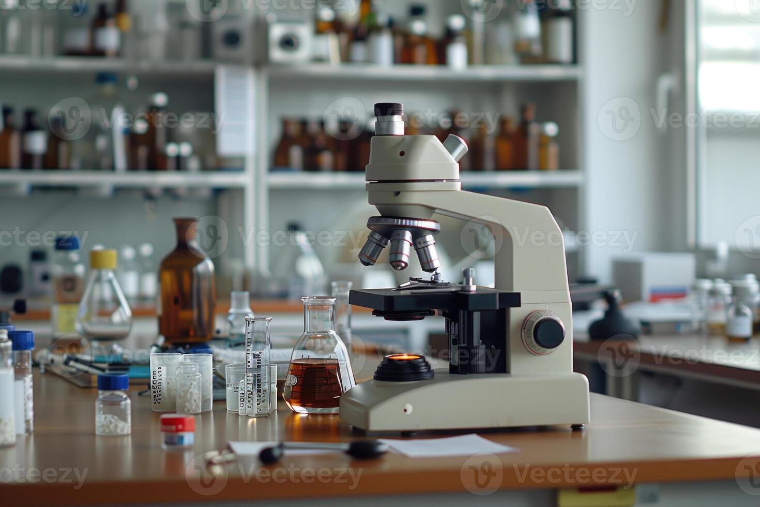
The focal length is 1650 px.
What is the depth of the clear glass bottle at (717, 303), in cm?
274.7
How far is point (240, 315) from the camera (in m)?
2.169
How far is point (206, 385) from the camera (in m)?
1.833
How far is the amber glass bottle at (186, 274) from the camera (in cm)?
218.2
